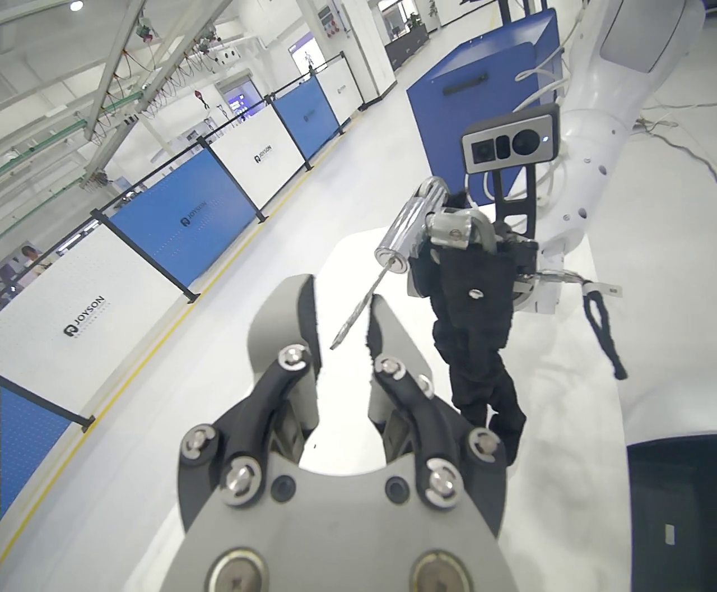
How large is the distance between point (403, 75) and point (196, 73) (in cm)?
410.3

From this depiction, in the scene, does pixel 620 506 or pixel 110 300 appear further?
pixel 110 300

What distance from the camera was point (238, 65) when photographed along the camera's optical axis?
4.930m

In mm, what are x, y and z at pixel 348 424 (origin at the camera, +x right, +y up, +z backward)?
(9, -193, -413)

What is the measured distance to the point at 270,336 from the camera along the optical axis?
4.09 inches

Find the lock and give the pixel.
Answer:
(405,230)

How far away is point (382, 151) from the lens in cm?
322.7

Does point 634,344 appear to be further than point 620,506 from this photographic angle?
Yes

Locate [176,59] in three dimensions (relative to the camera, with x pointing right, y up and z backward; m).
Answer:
(-2.489, 3.595, -3.700)

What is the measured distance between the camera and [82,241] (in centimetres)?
212.7

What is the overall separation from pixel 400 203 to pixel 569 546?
216.1 cm

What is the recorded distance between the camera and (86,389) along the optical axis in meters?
2.118

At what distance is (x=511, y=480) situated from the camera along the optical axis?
27.3 cm

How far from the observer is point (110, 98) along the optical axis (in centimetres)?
368.5

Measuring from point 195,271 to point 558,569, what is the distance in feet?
10.721

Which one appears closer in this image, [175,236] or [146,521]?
[146,521]

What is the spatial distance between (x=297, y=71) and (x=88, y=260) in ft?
17.796

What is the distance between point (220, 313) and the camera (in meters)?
2.350
